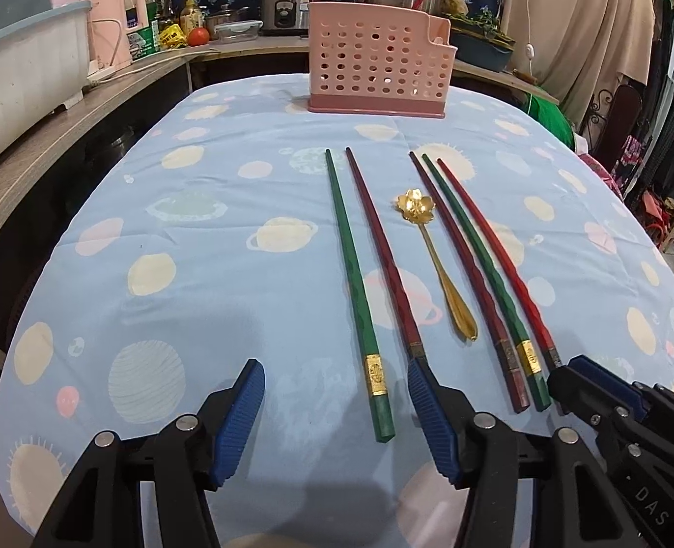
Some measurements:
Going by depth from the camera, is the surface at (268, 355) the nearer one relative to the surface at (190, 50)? yes
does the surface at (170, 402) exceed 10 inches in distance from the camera no
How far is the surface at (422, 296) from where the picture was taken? 6.5 inches
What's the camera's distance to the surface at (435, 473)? 4.1 inches
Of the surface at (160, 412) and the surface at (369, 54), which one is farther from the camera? the surface at (369, 54)
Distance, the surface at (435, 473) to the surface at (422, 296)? 3.7 inches
